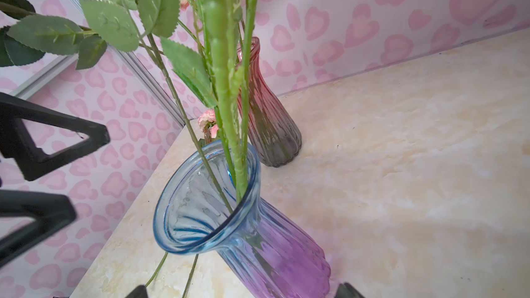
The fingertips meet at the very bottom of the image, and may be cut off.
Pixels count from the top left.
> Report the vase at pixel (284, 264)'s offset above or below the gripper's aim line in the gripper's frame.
Down by 7.6 cm
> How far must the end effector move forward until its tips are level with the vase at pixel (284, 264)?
Around 8.4 cm
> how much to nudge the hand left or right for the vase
Right by 4.4 cm
